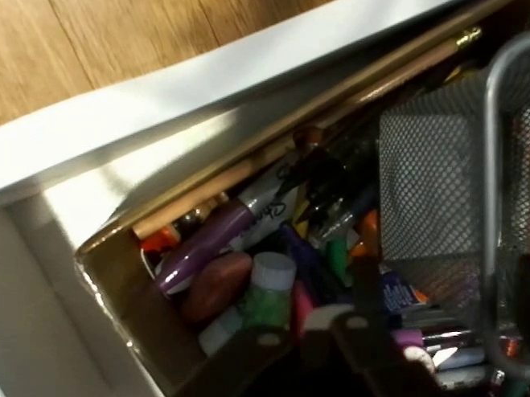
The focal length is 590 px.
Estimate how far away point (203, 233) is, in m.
0.25
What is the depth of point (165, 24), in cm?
61.9
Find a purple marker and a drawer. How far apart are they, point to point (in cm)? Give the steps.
Purple marker: at (232, 217), depth ≈ 25.0 cm
Drawer: at (47, 347), depth ≈ 25.8 cm
Offset in the image plane ≈ 10.0 cm
Depth offset = 25.8 - 25.0 = 0.8 cm
Total distance = sqrt(offset in the image plane^2 + depth offset^2) = sqrt(10.0^2 + 0.8^2) = 10.0 cm
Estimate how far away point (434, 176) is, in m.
0.20
